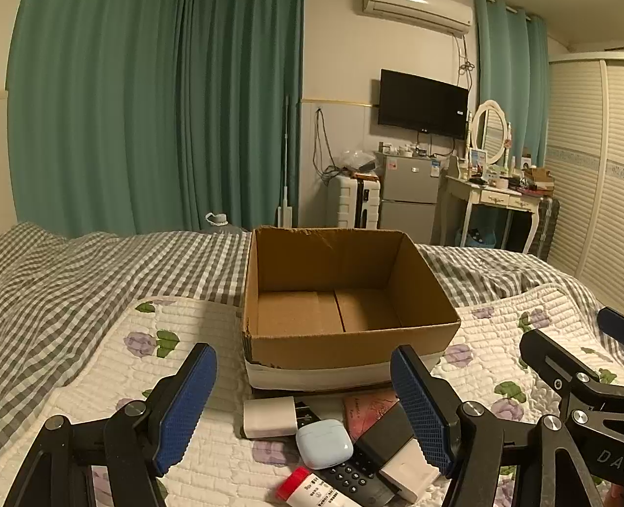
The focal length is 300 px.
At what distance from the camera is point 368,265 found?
45.6 cm

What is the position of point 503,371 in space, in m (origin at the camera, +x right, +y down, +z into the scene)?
(0.267, 0.158, 0.331)

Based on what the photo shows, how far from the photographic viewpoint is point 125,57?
1.126 metres

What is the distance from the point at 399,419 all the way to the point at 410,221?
73.54 inches

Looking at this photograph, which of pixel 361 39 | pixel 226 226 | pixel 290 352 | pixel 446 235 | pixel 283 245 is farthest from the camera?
pixel 446 235

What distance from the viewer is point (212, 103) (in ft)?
6.590

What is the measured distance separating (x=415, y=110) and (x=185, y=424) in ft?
7.780

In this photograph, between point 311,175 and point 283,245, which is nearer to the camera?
point 283,245

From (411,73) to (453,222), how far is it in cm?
122.7

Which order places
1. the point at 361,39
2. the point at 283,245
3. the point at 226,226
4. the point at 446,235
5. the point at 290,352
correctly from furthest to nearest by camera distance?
1. the point at 446,235
2. the point at 361,39
3. the point at 226,226
4. the point at 283,245
5. the point at 290,352

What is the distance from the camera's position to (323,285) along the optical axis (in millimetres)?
462

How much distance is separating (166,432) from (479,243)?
7.612ft

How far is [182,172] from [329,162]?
1128 mm

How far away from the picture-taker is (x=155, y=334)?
0.344 meters

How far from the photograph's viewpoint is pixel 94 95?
953mm

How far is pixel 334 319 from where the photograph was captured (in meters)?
0.422

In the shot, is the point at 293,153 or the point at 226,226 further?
the point at 293,153

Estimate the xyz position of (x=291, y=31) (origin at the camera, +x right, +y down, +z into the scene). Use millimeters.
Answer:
(-138, -1706, 1835)

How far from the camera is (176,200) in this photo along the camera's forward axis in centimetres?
212.8

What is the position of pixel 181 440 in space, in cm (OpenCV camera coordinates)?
(-4.1, 5.8, 7.4)

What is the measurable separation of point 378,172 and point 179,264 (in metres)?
1.634

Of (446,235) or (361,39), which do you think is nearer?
(361,39)

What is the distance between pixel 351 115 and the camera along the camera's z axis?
2.069 metres
